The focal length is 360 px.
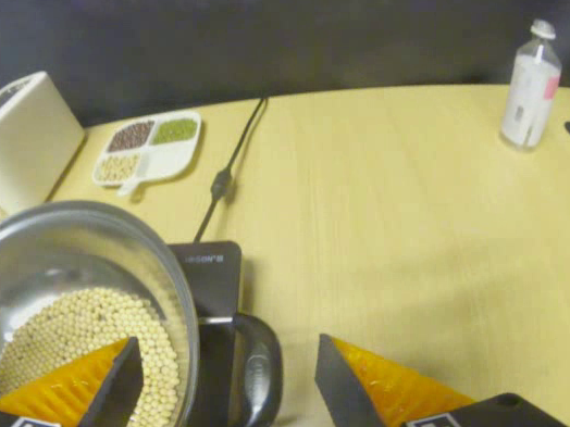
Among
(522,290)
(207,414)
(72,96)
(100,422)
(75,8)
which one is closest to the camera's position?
(100,422)

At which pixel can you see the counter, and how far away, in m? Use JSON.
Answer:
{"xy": [456, 239], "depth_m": 0.325}

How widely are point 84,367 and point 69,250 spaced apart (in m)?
0.169

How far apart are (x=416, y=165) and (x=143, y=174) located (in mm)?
350

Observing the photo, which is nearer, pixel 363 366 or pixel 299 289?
pixel 363 366

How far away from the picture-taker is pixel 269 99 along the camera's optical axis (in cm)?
55.3

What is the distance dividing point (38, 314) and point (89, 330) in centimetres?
6.3

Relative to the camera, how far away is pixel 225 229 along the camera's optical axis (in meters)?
0.376

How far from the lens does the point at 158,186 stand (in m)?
0.435

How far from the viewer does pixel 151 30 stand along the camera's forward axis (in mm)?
419

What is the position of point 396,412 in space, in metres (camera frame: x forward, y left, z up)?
(0.087, -0.037, -0.068)

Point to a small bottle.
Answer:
[529,86]

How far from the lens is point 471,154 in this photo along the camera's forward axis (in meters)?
0.403

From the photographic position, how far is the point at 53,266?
0.241m

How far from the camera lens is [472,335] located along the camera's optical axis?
10.03 inches

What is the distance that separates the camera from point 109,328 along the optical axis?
219 millimetres

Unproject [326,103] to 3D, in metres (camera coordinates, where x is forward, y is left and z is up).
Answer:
(0.523, -0.070, 0.194)

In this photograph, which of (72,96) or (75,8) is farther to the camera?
(72,96)

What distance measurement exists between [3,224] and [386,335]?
34.1 centimetres
